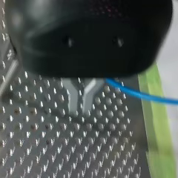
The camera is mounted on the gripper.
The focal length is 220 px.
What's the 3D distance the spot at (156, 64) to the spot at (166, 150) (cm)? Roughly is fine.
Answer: 15
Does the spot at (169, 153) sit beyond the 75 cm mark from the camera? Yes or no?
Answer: no
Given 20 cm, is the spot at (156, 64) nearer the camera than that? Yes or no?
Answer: no
